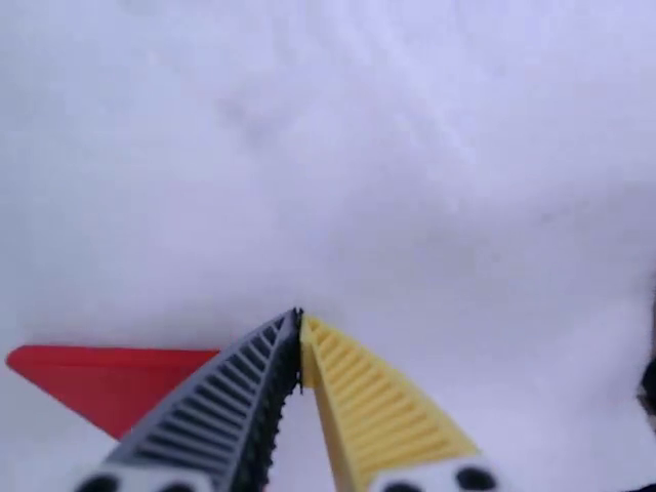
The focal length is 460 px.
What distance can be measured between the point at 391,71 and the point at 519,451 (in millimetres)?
130

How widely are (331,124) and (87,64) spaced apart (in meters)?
0.06

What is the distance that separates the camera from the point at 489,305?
13.6cm

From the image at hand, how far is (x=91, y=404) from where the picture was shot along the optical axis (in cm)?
14.3

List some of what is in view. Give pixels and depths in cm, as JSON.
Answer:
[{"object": "bare white table", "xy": [410, 154], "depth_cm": 11.9}, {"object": "red triangle", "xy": [87, 381], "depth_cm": 13.9}]

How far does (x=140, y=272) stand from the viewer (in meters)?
0.13

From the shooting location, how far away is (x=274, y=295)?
5.36 inches

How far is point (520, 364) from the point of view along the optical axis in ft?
0.47

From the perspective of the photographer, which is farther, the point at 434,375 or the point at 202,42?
the point at 434,375

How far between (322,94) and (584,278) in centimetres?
8.9

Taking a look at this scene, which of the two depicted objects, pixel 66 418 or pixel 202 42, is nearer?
pixel 202 42

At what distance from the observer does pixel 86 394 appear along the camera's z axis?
141 millimetres

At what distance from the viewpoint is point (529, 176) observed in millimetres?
120

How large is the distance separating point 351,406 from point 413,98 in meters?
0.07

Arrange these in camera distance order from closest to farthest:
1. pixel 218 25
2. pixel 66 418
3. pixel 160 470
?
pixel 160 470 < pixel 218 25 < pixel 66 418

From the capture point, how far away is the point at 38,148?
0.12 meters

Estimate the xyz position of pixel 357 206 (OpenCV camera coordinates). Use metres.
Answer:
(0.008, -0.011, 0.125)

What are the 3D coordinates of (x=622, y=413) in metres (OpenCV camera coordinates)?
(0.095, 0.054, 0.150)
